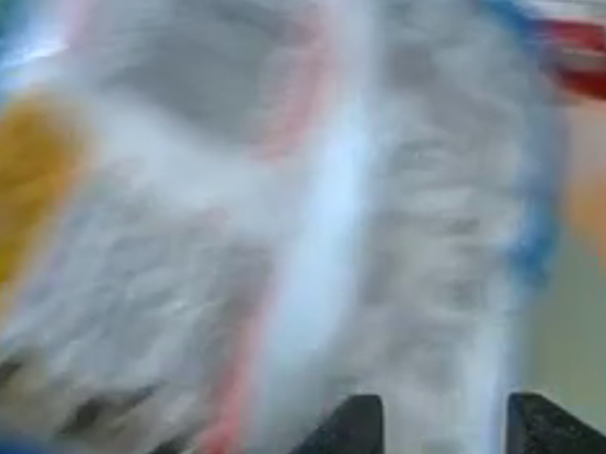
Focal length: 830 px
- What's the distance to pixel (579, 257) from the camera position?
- 29 cm
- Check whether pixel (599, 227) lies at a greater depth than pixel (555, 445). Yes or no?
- yes
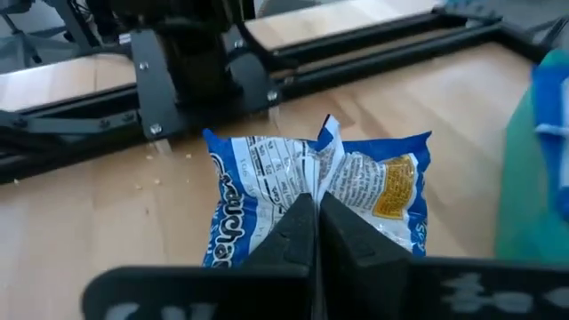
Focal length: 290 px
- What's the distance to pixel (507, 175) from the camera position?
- 22 cm
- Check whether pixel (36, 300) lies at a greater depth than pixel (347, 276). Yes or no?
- yes
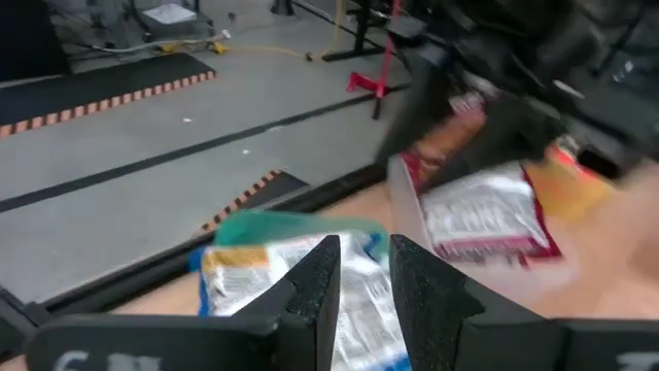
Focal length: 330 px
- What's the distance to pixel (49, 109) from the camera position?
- 170 cm
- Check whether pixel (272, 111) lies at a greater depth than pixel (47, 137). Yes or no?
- yes
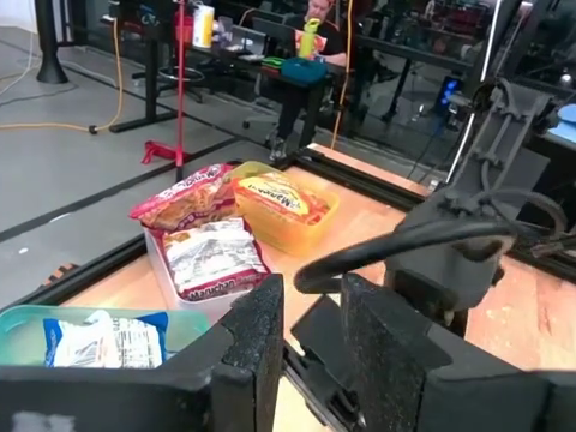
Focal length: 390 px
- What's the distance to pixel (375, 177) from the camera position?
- 90 cm
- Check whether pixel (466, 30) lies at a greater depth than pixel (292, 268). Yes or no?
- yes
